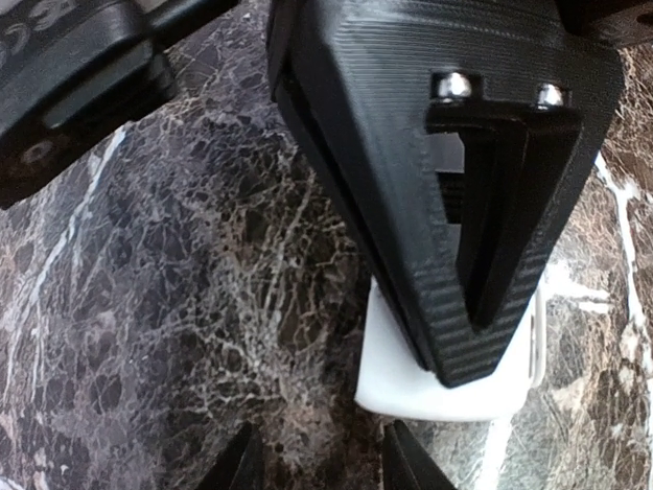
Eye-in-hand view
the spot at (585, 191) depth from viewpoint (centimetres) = 11.9
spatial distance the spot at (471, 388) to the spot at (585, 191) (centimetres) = 9.6
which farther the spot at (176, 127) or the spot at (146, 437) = spot at (176, 127)
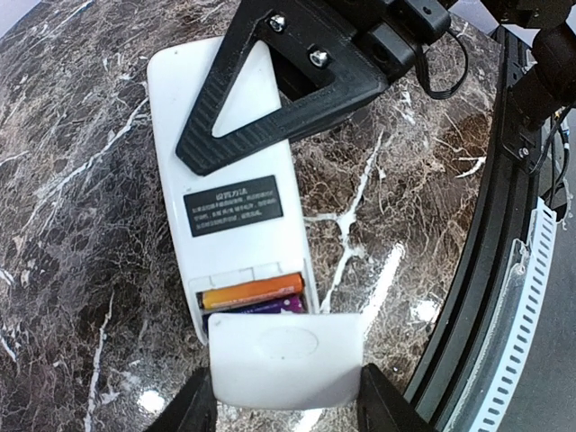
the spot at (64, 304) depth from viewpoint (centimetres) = 20.8
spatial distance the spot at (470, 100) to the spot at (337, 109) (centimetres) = 30.7
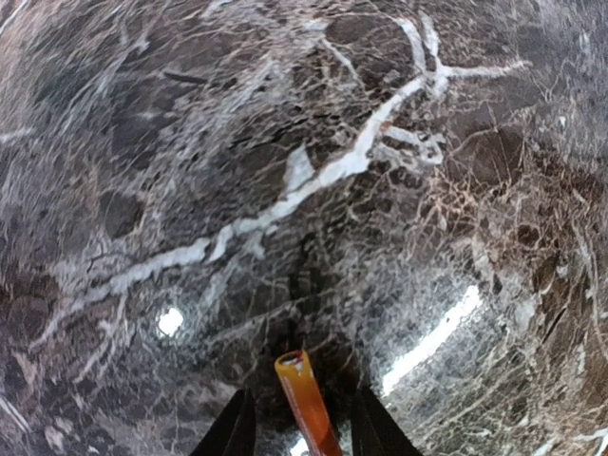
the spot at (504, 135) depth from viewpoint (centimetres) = 9.6
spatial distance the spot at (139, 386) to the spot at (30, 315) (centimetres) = 5.4
